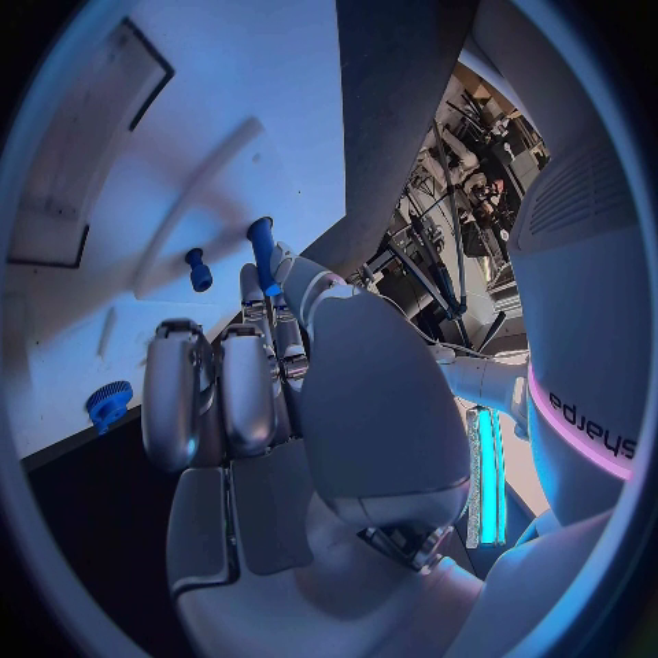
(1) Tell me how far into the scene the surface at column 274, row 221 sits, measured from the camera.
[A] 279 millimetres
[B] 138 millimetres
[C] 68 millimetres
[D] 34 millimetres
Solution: B
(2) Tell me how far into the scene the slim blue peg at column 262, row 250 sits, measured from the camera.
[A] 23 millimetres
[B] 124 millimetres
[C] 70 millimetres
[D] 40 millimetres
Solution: B
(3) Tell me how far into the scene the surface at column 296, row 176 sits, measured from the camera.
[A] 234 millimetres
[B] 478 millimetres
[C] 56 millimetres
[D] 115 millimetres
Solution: D
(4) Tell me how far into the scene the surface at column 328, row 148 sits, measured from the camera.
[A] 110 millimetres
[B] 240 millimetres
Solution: A
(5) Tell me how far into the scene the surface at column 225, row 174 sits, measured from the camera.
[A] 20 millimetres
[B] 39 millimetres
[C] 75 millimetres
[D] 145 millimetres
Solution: C
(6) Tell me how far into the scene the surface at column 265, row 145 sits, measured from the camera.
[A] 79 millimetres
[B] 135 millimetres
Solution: A
